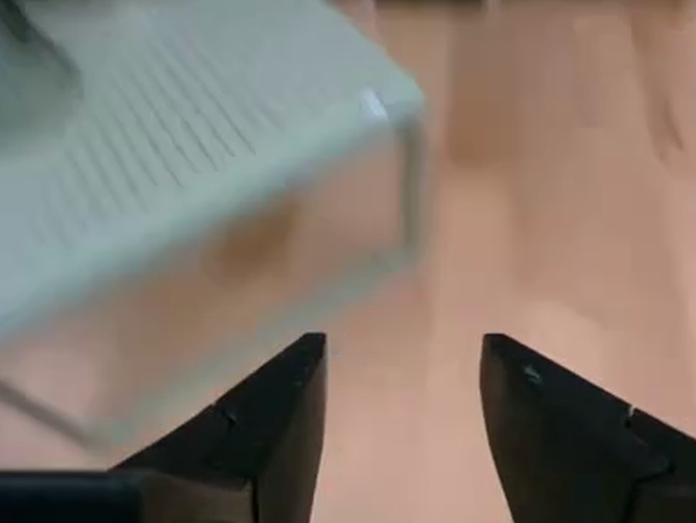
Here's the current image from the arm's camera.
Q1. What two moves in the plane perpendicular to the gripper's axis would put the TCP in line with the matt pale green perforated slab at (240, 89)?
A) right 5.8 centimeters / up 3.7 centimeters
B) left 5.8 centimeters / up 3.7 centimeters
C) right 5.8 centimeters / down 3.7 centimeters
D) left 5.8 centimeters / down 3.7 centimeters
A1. B

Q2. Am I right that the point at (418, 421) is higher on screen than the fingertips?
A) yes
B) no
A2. B

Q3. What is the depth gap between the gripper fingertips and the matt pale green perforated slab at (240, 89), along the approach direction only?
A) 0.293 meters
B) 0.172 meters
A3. B

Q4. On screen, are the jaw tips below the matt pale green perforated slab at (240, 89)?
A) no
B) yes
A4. B

